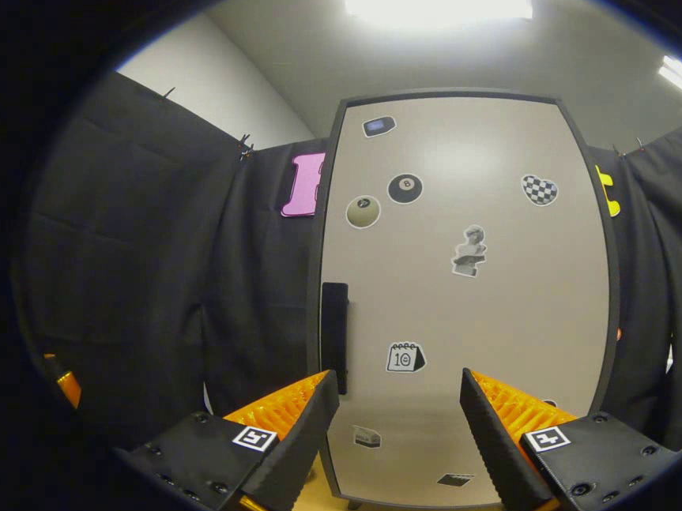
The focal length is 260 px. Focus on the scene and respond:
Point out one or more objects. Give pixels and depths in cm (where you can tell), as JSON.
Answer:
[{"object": "cabinet door", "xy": [462, 295], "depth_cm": 25.1}, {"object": "handle", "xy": [334, 335]}]

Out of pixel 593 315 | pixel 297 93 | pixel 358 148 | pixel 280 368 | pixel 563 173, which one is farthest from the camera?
pixel 297 93

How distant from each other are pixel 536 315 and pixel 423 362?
145 mm

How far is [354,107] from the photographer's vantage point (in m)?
0.387

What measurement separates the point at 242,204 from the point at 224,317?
0.554 m

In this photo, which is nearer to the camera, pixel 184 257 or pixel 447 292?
pixel 447 292

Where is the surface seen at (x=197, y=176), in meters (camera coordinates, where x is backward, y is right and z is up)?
(-0.974, -0.681, 0.407)

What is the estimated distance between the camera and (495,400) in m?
0.081

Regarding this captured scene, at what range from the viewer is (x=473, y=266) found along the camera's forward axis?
25.2cm

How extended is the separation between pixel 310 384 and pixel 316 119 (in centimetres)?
286.9

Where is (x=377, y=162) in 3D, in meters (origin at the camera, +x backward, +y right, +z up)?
(-0.340, 0.046, 0.154)

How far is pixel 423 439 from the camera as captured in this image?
0.742ft

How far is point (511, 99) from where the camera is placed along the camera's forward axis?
0.265m

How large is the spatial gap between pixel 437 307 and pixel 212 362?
99.1cm

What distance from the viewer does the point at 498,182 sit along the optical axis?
25.5 centimetres

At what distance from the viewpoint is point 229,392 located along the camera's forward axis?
0.839 m

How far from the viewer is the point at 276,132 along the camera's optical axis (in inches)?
79.60

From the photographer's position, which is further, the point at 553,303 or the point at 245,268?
the point at 245,268
